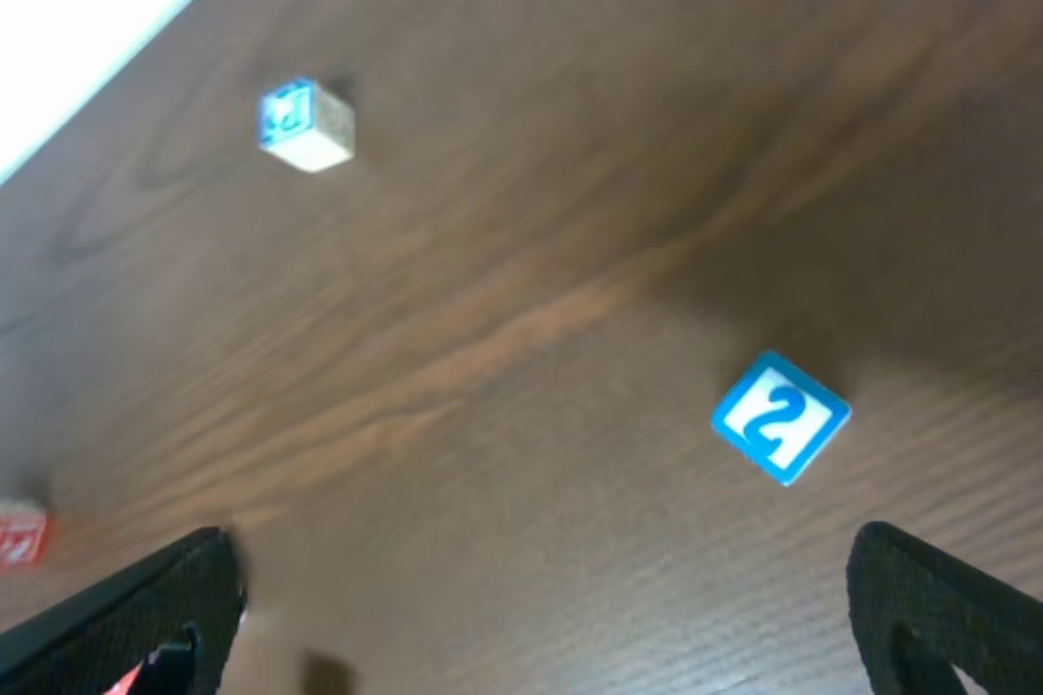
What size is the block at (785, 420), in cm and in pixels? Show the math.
Physical span ≈ 2.9 cm
Edge pixels: (739, 383), (820, 449)
Span in pixels = √((820 - 739)² + (449 - 383)²) = 104 px
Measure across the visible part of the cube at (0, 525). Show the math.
Physical span ≈ 3.9 cm
Edge pixels: (0, 500), (0, 568)
Span in pixels = 568 - 500 = 68 px
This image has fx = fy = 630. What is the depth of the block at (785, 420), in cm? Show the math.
Distance = focal length × physical span / span in pixels = 630 × 2.9 / 104 = 17.6 cm
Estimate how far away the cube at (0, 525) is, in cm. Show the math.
Distance = focal length × physical span / span in pixels = 630 × 3.9 / 68 = 36.1 cm
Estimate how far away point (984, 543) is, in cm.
18.2
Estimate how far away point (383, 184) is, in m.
0.307
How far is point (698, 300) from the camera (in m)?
0.231
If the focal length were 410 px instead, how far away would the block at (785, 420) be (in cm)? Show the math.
Distance = focal length × physical span / span in pixels = 410 × 2.9 / 104 = 11.4 cm
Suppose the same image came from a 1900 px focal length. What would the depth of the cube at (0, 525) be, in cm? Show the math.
Distance = focal length × physical span / span in pixels = 1900 × 3.9 / 68 = 109.0 cm
